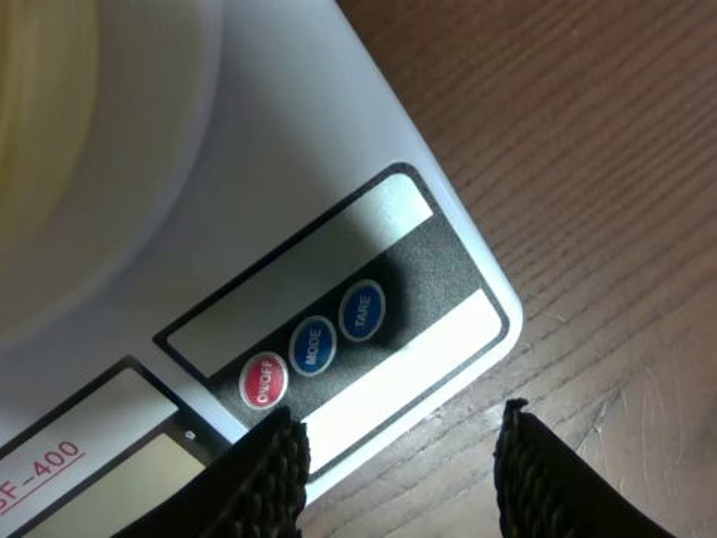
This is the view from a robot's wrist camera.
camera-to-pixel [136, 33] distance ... 0.083m
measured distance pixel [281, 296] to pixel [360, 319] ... 0.019m
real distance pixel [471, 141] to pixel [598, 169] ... 0.040m
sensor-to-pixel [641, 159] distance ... 0.137m
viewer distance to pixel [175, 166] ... 0.096m
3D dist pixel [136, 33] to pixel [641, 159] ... 0.132m
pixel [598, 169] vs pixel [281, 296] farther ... pixel [598, 169]
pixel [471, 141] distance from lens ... 0.130m
